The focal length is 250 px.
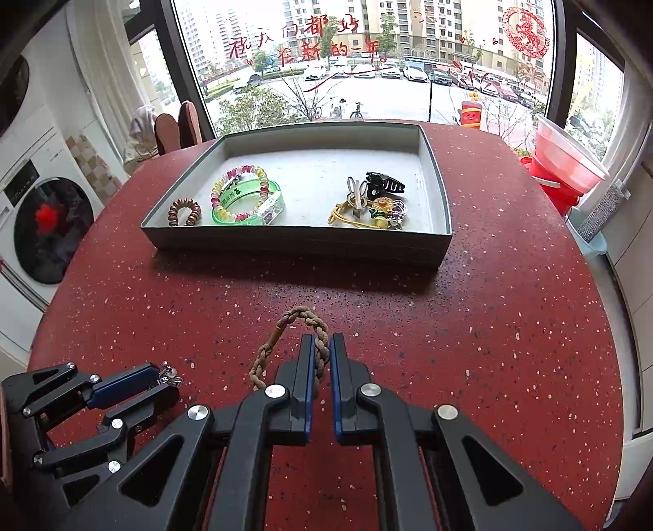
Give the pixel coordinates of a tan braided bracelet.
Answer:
(286,323)

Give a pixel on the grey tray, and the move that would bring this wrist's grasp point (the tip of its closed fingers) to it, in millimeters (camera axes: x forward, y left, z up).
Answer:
(294, 241), offset (57, 20, 64)

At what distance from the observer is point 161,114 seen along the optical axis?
66.8cm

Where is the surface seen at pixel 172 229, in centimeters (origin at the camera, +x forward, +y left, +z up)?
(20.2, 13.7, 4.6)

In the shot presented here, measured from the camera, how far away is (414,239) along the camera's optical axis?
16.0cm

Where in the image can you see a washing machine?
(45, 229)

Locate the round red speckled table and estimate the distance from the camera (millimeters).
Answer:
[510, 327], 144 millimeters

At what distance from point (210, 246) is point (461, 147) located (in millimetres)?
365

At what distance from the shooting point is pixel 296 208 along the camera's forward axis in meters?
0.24

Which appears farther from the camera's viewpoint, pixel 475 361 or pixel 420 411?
pixel 475 361

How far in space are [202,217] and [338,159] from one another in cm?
17.7

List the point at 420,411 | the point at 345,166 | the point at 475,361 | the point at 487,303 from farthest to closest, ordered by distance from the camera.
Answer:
the point at 345,166 → the point at 487,303 → the point at 475,361 → the point at 420,411

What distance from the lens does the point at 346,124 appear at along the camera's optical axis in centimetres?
28.8

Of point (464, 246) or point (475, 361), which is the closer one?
point (475, 361)

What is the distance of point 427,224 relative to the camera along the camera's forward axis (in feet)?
0.68

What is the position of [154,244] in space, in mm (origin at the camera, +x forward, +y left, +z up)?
(233, 182, 38)

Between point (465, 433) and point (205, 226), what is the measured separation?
0.701 feet

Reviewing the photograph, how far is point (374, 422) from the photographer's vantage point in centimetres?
6.9

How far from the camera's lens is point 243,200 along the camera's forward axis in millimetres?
259

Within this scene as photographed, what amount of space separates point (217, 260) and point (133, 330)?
0.357 ft

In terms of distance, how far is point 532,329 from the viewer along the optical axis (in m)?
0.14

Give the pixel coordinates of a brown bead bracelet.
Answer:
[184,213]

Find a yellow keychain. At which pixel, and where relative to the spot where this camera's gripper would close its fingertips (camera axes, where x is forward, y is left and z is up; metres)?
(367,213), offset (0.091, -0.042, 0.096)
